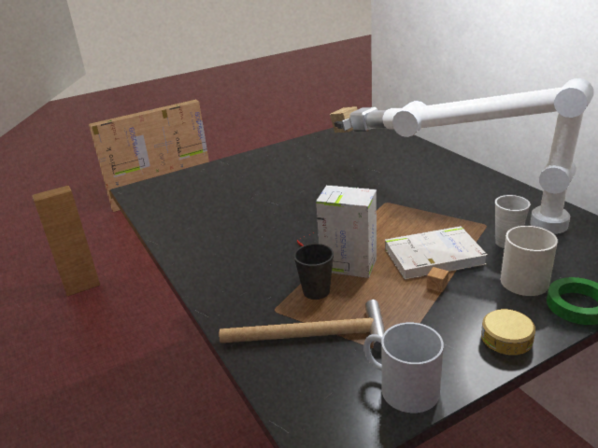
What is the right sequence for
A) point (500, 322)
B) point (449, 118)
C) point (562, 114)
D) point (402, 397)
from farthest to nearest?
point (449, 118), point (562, 114), point (500, 322), point (402, 397)

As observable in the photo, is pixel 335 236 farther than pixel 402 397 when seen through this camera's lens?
Yes

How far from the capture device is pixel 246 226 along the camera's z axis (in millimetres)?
1382

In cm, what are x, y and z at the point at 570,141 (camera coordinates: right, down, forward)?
(55.2, -16.8, 115.4)

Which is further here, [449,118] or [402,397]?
[449,118]

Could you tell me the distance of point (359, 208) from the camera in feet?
3.557

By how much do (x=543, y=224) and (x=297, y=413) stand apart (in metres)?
0.718

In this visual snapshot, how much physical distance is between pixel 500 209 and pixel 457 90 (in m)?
0.541

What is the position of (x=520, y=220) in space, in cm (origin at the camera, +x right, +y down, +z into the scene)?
(45.9, -0.7, 117.4)

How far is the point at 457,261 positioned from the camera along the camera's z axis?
3.788 feet

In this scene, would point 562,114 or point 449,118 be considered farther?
point 449,118

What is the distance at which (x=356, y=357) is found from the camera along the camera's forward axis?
38.03 inches

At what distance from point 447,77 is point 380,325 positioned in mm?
900

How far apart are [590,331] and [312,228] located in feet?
2.053

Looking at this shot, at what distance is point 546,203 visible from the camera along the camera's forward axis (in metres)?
1.241

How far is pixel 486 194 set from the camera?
143.3 cm

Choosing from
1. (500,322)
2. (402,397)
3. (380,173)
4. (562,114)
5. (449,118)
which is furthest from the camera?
(380,173)

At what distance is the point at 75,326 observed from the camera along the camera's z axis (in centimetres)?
217.0

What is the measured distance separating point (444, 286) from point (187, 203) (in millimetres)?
727

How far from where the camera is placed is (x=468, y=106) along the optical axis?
1.186m

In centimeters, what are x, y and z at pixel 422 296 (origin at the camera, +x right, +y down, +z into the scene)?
(23.9, 14.0, 109.6)

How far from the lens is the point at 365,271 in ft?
3.782

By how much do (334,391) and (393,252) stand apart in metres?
0.382
